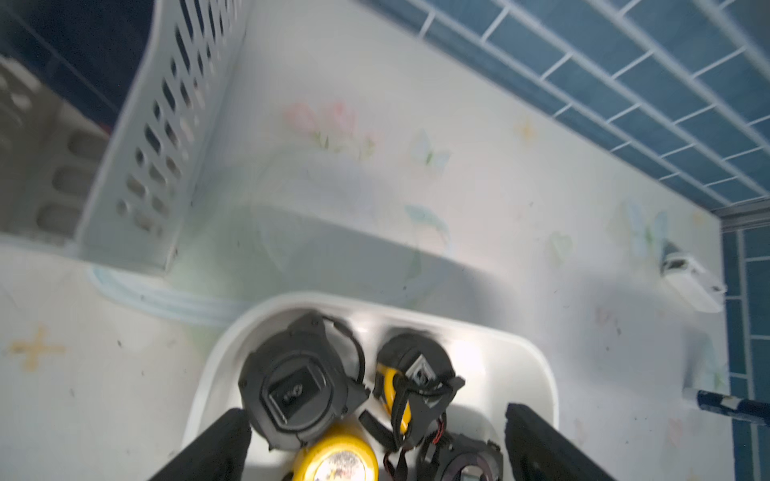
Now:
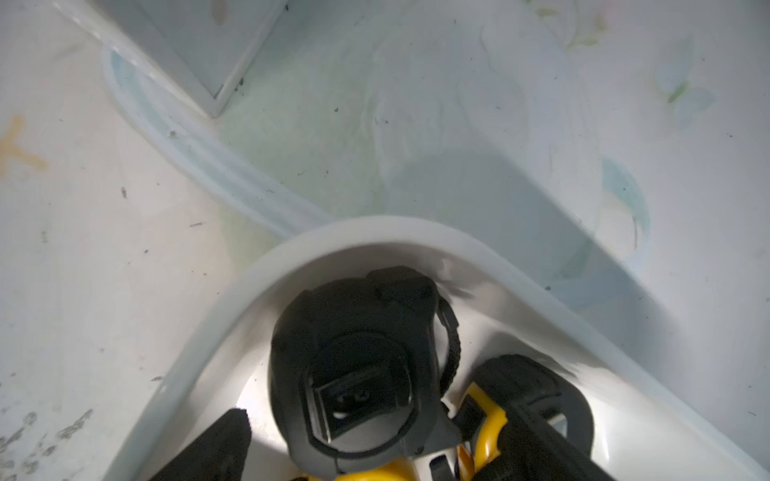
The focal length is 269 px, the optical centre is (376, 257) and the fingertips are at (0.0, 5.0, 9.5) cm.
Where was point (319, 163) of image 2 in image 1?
[238, 276]
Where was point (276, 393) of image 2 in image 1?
[248, 411]
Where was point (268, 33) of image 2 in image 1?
[184, 221]
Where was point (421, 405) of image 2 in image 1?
[333, 382]
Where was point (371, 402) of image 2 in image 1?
[304, 393]
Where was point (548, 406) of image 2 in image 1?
[412, 355]
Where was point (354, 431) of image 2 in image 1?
[299, 412]
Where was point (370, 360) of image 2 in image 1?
[296, 370]
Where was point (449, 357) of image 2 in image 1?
[358, 354]
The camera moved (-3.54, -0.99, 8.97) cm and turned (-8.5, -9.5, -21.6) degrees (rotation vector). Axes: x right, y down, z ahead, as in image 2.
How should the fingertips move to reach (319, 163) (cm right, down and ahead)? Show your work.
In image 1: (238, 276)
Lens distortion: small, but non-square pixels can throw off triangulation
Depth by eye ~ 11.8 cm
Right of the camera ~ -2.5 cm
Down from the camera ~ -3.8 cm
Offset = (right, down, depth) - fingertips = (-2.5, -3.8, 11.8) - (0.0, 5.0, 9.5) = (-2.5, -8.8, 2.3) cm
If I closed now, would that point be between the fingertips? no
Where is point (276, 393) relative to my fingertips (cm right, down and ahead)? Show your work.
In image 1: (248, 411)
Lens distortion: small, but non-square pixels can throw off triangulation
Depth by eye ~ 8.6 cm
Right of the camera ~ -3.2 cm
Down from the camera ~ 4.1 cm
Offset = (right, down, depth) - fingertips = (-3.2, 4.1, 8.6) - (0.0, 5.0, 9.5) = (-3.2, -0.9, -0.9) cm
If I closed now, would that point be between the fingertips? maybe
